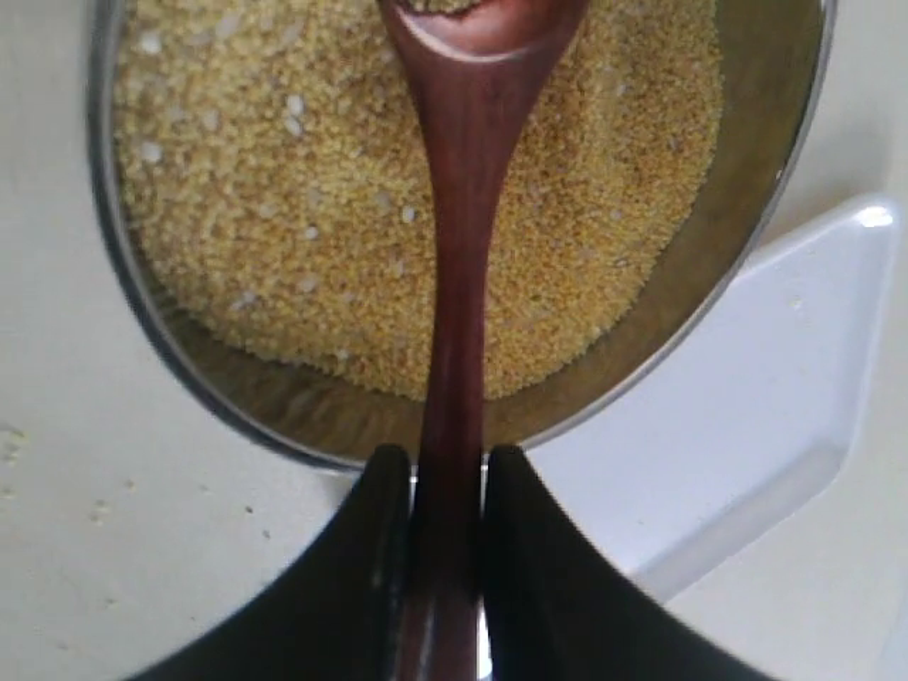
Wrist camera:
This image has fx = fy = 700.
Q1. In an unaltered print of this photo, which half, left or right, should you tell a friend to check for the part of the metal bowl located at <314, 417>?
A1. left

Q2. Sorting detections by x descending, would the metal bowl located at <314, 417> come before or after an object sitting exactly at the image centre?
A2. after

